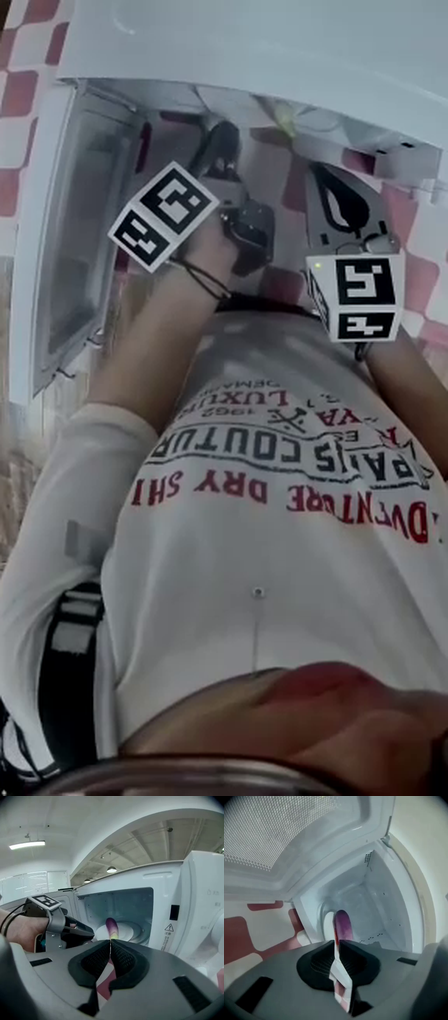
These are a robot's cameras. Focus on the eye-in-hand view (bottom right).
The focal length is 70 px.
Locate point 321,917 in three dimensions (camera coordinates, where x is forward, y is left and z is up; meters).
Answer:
(0.190, 0.042, -0.028)

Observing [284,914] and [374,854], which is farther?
[284,914]

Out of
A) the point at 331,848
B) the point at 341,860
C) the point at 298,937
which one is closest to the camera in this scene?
the point at 331,848

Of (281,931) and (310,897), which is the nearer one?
(281,931)

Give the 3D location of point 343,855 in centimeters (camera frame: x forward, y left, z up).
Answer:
(9.1, -1.3, 8.6)

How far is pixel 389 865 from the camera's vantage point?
78 mm

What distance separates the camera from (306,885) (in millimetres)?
134

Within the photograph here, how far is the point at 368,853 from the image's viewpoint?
3.79 inches

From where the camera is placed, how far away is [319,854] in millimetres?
79

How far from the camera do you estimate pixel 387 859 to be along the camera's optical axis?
7.8cm

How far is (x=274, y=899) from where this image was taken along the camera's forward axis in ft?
0.391

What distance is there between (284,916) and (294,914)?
1.32 inches

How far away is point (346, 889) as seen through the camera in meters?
0.334

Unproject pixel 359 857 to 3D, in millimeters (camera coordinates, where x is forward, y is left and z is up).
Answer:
(102, -45, 95)

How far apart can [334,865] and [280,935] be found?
180 mm

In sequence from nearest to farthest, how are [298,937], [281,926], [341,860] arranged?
[341,860] → [281,926] → [298,937]

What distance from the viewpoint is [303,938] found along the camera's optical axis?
157mm

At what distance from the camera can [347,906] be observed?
14.25 inches

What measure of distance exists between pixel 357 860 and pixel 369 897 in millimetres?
249

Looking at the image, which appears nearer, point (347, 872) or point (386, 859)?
point (386, 859)

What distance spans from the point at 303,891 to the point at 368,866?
169mm

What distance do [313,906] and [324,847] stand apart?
0.144 meters

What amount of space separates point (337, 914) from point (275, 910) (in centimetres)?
16.3
